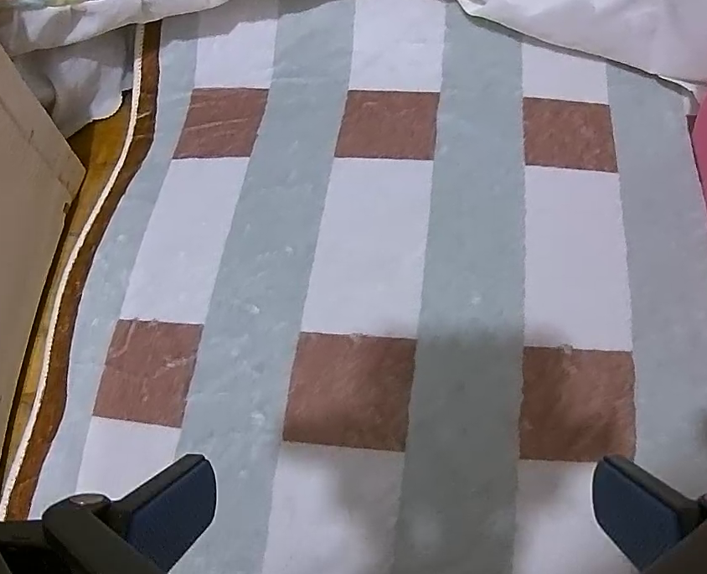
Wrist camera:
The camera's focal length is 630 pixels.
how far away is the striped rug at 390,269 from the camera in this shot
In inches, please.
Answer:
It's roughly 15.7 in from the lens.
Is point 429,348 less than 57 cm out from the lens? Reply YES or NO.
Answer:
YES.
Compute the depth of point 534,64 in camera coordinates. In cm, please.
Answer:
That's 46.2 cm.
